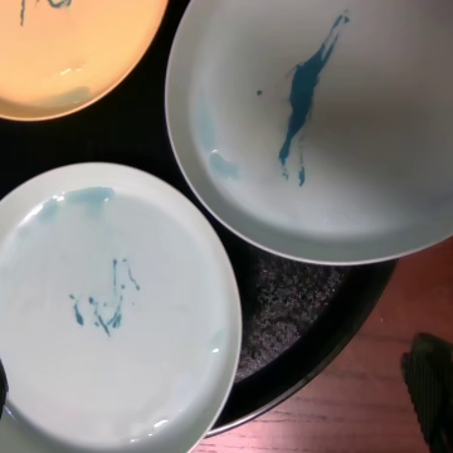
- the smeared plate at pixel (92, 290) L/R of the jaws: left
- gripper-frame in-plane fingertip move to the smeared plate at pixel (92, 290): left: 63 millimetres, down: 69 millimetres
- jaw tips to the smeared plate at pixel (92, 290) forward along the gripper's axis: 139 millimetres
